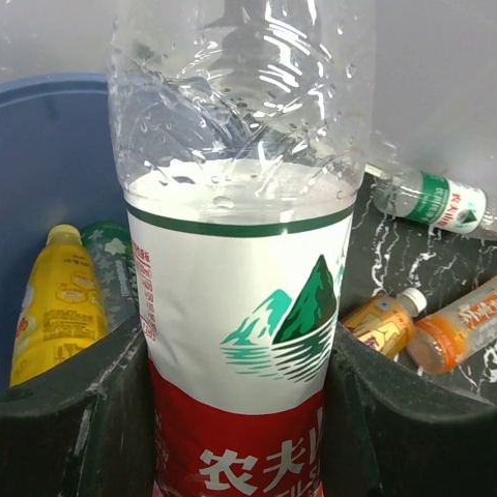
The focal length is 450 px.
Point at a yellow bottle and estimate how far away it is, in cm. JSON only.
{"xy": [61, 321], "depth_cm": 30.4}
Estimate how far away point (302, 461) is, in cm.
10.5
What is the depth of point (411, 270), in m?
0.58
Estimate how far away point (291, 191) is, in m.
0.08
